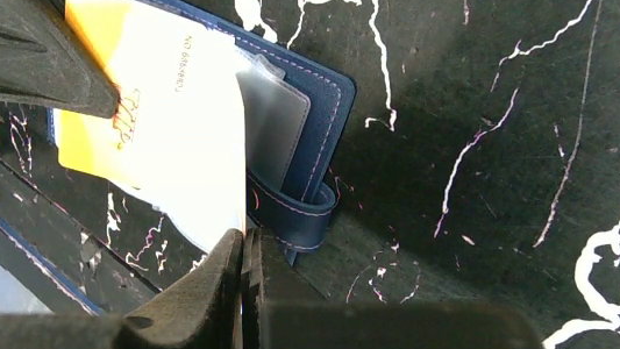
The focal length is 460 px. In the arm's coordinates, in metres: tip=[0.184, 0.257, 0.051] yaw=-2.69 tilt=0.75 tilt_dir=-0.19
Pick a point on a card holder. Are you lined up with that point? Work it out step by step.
Card holder: at (297, 209)
Where the gripper would land if lowered vertically: (291, 203)
Offset right in the picture ≈ 0.002 m
Offset up in the picture ≈ -0.002 m
Picture right, in the arm's axes = (cos(yaw), sin(yaw)) = (cos(-2.69), sin(-2.69)) = (-0.900, -0.436)
Picture up, in the arm's axes = (-sin(yaw), cos(yaw)) = (0.436, -0.900)
Move = offset right × picture right + offset up × picture up = 0.002 × (-0.900, -0.436) + (-0.002) × (0.436, -0.900) = (-0.003, 0.001) m
New position = tip + move = (0.184, 0.257) + (-0.003, 0.001) = (0.181, 0.258) m
Distance to move = √((-0.003)² + 0.001²) = 0.003 m
Lined up (within 0.02 m)? 0.003 < 0.02, so yes
